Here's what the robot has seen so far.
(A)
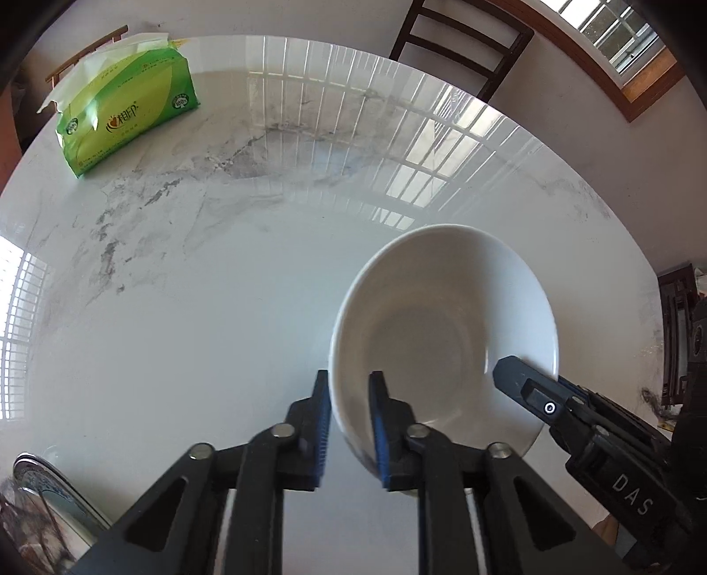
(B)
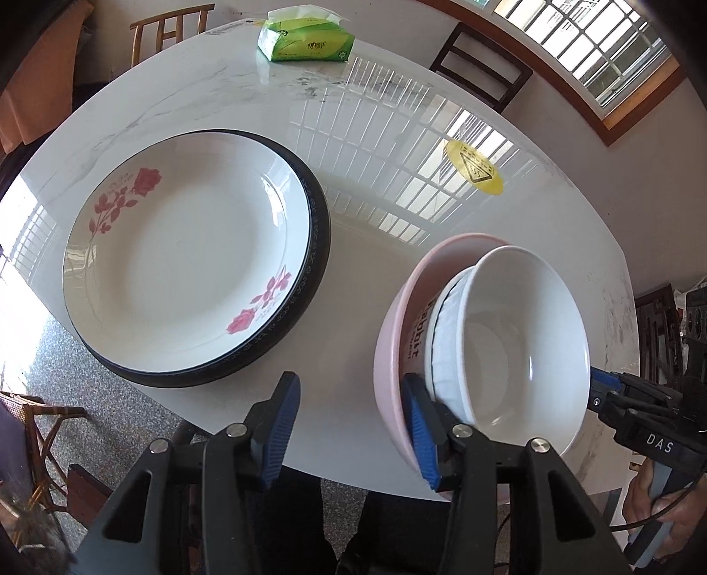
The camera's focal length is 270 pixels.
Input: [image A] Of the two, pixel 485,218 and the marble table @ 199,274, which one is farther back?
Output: Pixel 485,218
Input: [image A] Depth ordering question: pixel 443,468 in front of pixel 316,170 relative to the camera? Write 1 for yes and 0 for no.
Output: 1
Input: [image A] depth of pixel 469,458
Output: 68 millimetres
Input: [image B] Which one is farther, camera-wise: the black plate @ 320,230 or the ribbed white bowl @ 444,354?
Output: The black plate
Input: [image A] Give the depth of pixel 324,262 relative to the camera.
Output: 156 millimetres
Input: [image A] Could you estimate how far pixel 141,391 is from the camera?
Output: 117 millimetres
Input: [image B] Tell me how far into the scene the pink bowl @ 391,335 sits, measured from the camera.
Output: 105 millimetres
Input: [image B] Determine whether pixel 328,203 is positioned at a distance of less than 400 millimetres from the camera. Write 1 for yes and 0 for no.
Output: 1
